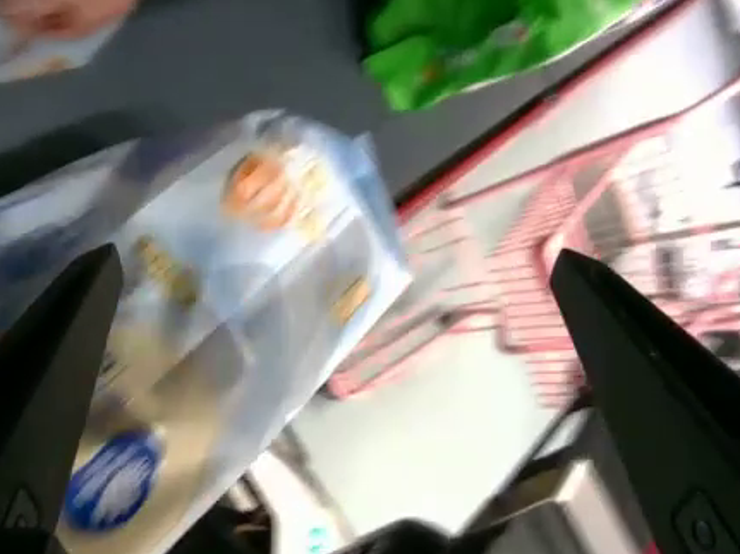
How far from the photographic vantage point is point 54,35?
161 millimetres

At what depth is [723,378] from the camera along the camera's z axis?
0.093 m

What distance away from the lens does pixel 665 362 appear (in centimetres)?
9.5

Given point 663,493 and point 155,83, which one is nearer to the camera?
point 663,493

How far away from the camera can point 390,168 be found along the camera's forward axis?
0.316m

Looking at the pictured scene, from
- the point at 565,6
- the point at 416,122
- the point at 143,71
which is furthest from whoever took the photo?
the point at 416,122

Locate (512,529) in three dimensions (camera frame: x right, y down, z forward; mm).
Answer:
(108, 194, 442)

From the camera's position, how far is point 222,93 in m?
0.244

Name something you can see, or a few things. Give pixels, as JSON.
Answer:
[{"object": "white pack", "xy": [230, 282]}]

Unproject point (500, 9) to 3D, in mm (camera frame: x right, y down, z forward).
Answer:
(60, -126, 275)

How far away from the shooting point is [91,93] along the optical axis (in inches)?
7.96

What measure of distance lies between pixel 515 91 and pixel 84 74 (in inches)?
11.89

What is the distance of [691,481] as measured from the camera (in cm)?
8.7

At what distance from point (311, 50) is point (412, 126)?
0.076 metres

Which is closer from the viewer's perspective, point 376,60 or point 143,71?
point 143,71

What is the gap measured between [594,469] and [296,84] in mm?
424

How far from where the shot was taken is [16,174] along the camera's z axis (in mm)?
181
